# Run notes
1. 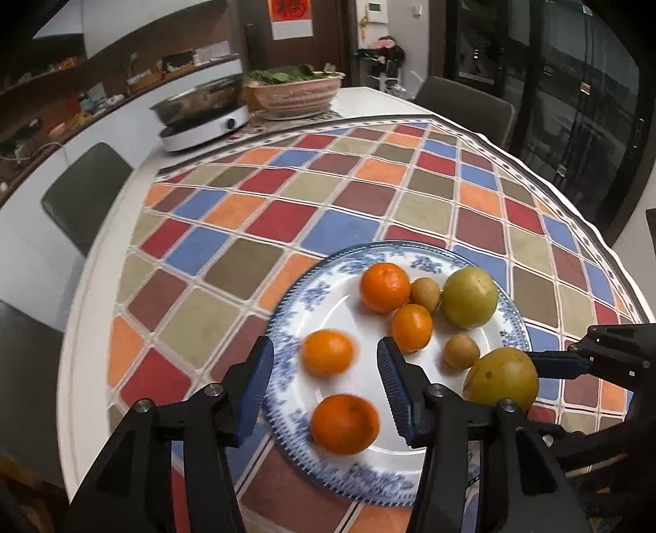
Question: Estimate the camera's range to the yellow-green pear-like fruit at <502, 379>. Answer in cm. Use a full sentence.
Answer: The yellow-green pear-like fruit at <502, 379> has a depth from the camera of 10.4 centimetres.

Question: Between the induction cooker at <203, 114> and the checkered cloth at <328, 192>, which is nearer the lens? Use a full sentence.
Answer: Looking at the checkered cloth at <328, 192> and the induction cooker at <203, 114>, what sits nearer the lens is the checkered cloth.

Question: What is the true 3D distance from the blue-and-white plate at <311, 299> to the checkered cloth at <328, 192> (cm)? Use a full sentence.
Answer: The checkered cloth at <328, 192> lies at a distance from the blue-and-white plate at <311, 299> of about 16.9 centimetres.

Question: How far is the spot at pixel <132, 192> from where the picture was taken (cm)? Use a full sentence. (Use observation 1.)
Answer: The spot at pixel <132, 192> has a depth from the camera of 40.5 centimetres.

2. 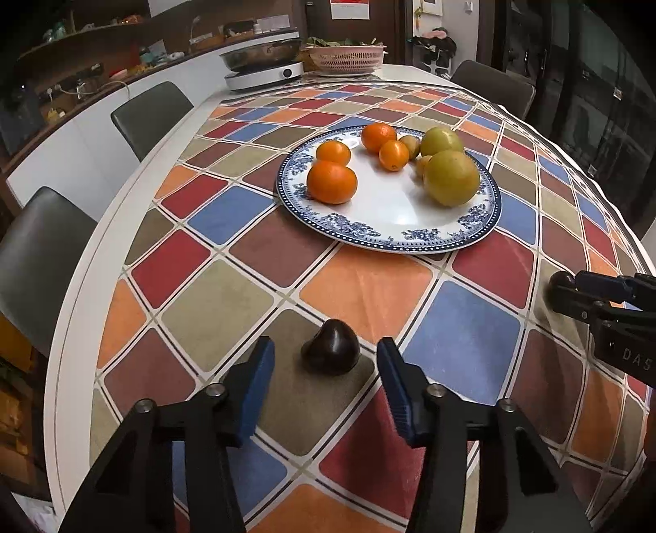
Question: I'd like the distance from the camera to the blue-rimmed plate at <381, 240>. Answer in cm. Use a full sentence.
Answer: The distance from the camera to the blue-rimmed plate at <381, 240> is 16.6 centimetres.

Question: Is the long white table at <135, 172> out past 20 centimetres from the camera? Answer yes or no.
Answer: yes

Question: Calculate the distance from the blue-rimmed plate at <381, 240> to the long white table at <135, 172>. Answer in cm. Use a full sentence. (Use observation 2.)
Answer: Taking depth into account, the blue-rimmed plate at <381, 240> and the long white table at <135, 172> are 45.2 centimetres apart.

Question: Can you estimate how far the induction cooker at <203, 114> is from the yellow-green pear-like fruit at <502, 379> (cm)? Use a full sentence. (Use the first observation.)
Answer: The distance of the yellow-green pear-like fruit at <502, 379> from the induction cooker at <203, 114> is about 67.1 centimetres.

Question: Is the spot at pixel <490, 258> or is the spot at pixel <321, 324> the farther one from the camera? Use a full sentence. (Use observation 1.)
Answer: Seen from the camera, of the spot at pixel <490, 258> and the spot at pixel <321, 324> the further one is the spot at pixel <490, 258>.

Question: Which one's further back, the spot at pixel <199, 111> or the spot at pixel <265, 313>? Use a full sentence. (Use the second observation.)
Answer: For the spot at pixel <199, 111> versus the spot at pixel <265, 313>, the deeper object is the spot at pixel <199, 111>.

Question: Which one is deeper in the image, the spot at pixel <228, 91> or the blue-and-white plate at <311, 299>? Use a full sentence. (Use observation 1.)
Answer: Between the blue-and-white plate at <311, 299> and the spot at pixel <228, 91>, the object deeper in the scene is the spot at pixel <228, 91>.

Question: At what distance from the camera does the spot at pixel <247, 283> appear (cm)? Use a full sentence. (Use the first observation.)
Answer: Seen from the camera, the spot at pixel <247, 283> lies at a depth of 23.2 centimetres.

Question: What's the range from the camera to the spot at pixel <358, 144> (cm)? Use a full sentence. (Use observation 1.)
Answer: The spot at pixel <358, 144> sits 41.0 centimetres from the camera.

